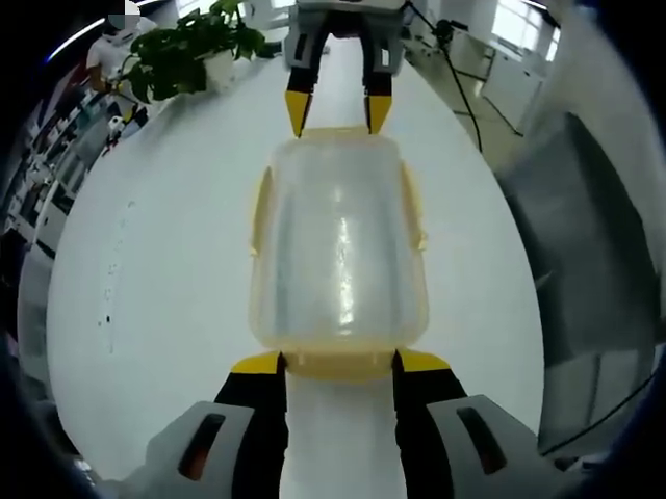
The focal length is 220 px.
| distance from the point at (171, 228) to the white worktop located at (156, 292) | 9 centimeters |
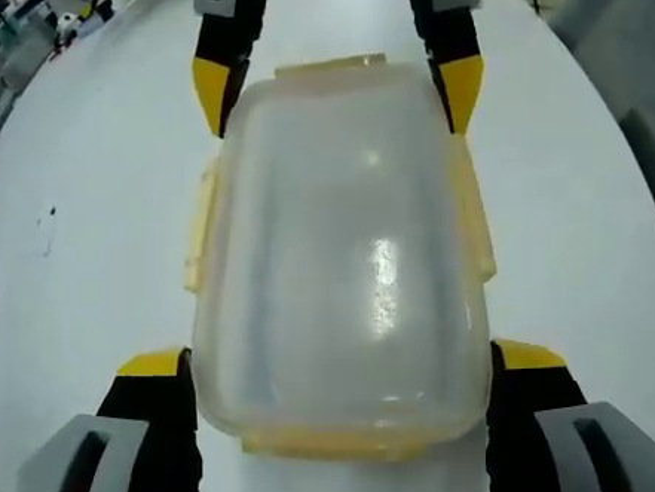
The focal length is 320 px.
| distance from the point at (333, 37) to the white table located at (79, 232) | 32 centimeters |
